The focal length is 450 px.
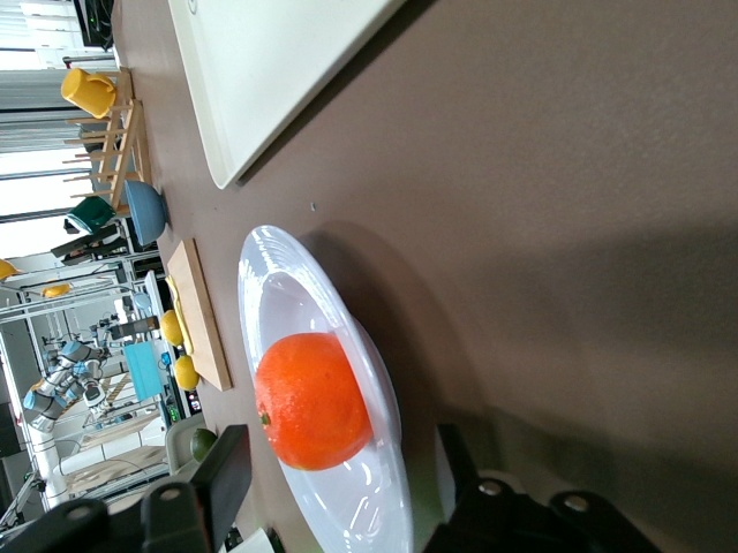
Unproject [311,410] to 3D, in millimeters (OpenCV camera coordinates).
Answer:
(-29, 64, 217)

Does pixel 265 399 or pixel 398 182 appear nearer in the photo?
pixel 398 182

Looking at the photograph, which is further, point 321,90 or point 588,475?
point 321,90

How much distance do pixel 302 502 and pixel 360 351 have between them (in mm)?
197

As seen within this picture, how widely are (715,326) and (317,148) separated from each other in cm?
20.1

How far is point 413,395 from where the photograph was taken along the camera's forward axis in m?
0.221

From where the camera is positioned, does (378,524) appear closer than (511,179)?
No

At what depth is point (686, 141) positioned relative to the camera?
0.095 m

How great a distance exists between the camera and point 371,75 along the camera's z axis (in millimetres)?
189

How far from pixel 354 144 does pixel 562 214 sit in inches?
4.59

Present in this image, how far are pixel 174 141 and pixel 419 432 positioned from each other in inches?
22.78

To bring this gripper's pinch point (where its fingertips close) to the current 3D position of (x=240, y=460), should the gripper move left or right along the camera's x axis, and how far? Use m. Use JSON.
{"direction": "left", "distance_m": 0.032}

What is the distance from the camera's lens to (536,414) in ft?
0.497

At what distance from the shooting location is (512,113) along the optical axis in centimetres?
13.2

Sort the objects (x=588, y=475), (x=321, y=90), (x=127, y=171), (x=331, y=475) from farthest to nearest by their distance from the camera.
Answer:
(x=127, y=171) → (x=331, y=475) → (x=321, y=90) → (x=588, y=475)

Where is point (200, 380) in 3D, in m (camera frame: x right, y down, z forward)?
(-0.410, 0.245, 1.061)

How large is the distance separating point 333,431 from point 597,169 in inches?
6.52

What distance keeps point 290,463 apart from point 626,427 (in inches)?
6.68

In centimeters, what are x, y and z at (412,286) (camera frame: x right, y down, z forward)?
(1.8, 0.4, 19.9)

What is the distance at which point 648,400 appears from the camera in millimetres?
116

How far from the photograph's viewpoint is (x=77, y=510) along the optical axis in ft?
0.333

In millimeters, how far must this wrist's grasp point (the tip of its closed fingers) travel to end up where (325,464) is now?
75

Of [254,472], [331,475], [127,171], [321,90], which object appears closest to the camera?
[321,90]

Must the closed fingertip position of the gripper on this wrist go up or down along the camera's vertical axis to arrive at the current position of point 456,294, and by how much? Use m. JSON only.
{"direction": "up", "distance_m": 0.053}

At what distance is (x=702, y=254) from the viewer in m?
0.098

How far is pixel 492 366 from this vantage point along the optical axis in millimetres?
165

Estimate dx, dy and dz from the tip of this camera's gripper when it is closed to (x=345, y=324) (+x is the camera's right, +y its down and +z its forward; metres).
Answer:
(0.000, -0.040, 0.024)
